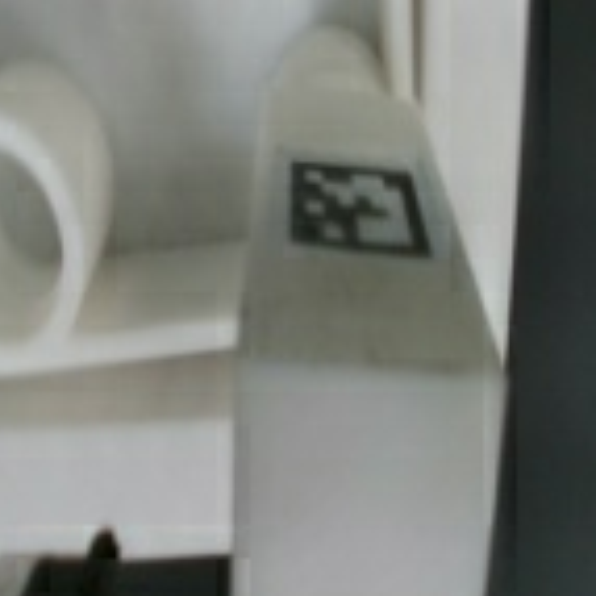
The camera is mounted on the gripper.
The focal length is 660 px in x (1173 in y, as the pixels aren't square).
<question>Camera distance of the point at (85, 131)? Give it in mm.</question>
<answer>153 mm from the camera.</answer>
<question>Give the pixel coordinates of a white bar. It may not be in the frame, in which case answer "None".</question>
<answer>(377, 418)</answer>
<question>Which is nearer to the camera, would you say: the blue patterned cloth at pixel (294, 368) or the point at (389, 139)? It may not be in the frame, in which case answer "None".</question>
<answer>None</answer>
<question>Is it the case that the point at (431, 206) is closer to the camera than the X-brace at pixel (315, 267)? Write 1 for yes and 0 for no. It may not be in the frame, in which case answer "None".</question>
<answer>None</answer>
